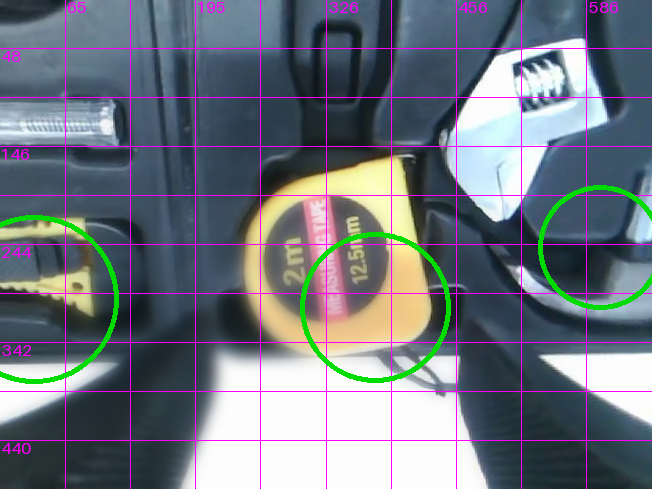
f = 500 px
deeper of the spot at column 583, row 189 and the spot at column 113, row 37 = spot at column 583, row 189
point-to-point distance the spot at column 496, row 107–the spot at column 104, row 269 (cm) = 14.3
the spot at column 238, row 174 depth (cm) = 15.8
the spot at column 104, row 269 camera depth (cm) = 17.7
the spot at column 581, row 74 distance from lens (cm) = 15.8
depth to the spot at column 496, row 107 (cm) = 15.9
